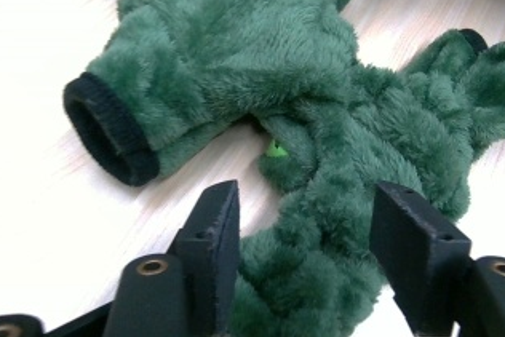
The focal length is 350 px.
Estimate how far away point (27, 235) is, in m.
0.145
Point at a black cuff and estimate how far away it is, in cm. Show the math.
Location: (111, 133)
Endpoints: (75, 80), (143, 183)
Apparent size = √((143 − 75)² + (183 − 80)²) = 123 px
Real size ≈ 4.7 cm
Depth = focal length × real size ÷ apparent size = 350 × 4.7 ÷ 123 = 13.4 cm
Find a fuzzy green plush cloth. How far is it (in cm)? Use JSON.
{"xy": [211, 59], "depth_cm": 14.4}
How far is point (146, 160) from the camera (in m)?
0.144
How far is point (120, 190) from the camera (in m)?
0.158
